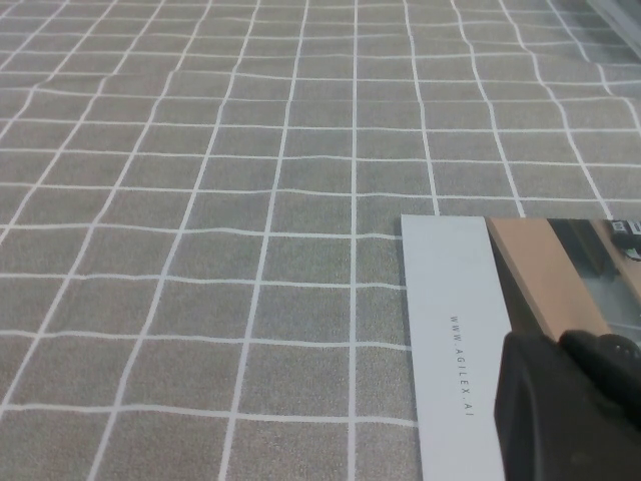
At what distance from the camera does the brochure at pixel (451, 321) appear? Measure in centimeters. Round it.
27 cm
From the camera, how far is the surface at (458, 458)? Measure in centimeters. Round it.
22 cm
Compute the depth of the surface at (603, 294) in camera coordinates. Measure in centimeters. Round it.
28 cm
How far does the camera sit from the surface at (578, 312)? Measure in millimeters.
266 mm
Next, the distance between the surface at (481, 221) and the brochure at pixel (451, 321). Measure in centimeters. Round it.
7 cm
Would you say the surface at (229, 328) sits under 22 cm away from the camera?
no
